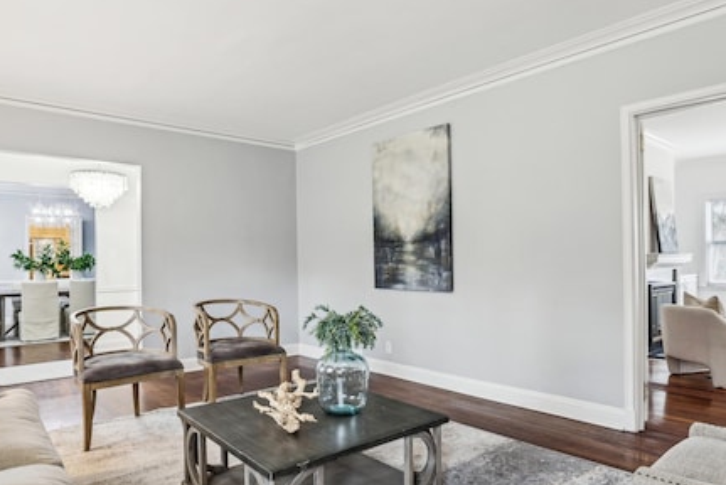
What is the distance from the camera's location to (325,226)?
589 centimetres

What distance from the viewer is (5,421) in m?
2.16

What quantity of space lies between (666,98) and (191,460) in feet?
11.0

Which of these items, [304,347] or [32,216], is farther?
[32,216]

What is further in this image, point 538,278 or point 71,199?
point 71,199

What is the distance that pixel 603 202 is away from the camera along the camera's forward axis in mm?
3465

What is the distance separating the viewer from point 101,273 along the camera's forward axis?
673cm

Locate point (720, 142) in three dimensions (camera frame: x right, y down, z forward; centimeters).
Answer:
(458, -127, 665)

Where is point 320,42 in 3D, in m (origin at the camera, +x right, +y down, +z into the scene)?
(-0.29, -1.34, 3.54)

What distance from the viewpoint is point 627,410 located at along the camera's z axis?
10.9 ft

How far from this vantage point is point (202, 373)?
17.0ft

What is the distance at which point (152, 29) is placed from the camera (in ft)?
10.7

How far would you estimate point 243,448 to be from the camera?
1.99 m

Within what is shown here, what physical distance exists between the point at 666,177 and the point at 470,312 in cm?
423

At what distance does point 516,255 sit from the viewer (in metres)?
3.98

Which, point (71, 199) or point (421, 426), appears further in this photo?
point (71, 199)

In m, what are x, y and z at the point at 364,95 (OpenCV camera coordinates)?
(0.01, -1.31, 4.64)

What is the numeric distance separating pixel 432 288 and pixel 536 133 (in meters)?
1.59

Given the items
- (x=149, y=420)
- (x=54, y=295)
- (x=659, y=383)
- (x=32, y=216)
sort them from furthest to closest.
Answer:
(x=32, y=216), (x=54, y=295), (x=659, y=383), (x=149, y=420)

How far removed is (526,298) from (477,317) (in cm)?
50

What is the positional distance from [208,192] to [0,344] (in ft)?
14.0

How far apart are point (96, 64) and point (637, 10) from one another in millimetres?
3639

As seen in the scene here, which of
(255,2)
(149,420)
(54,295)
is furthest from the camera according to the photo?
(54,295)
